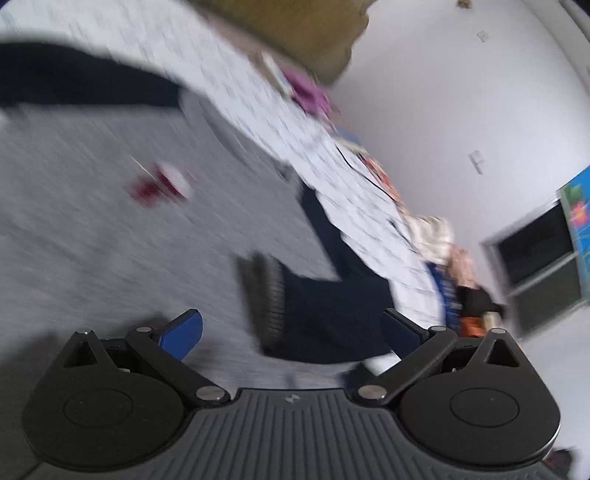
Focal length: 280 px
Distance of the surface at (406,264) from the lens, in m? around 0.657 metres
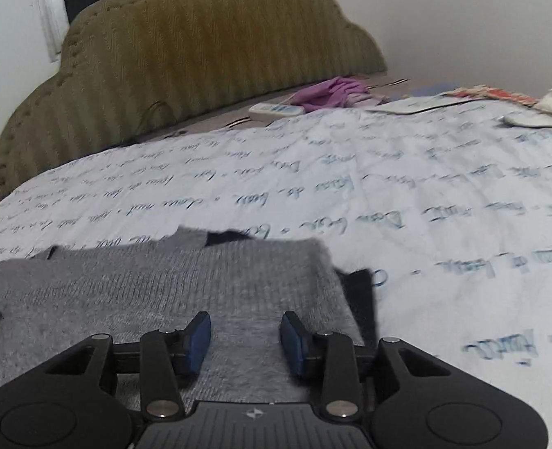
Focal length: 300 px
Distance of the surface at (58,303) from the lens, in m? around 0.173 metres
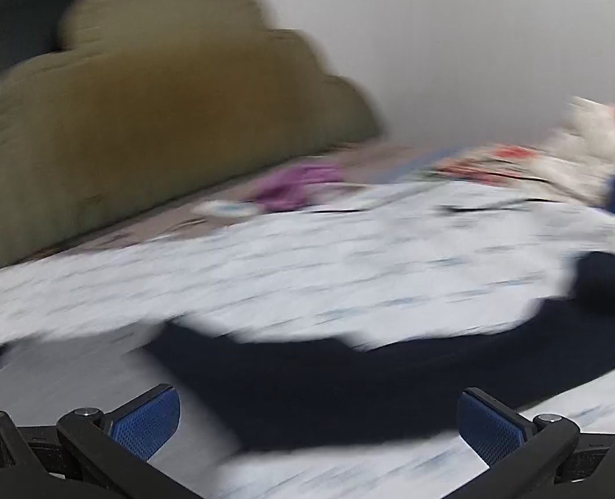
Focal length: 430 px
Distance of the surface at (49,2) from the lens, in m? around 0.990 metres
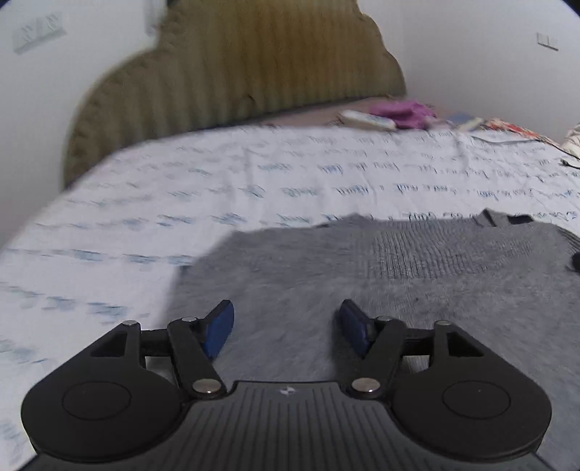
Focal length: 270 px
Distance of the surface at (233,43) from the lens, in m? around 0.735 metres
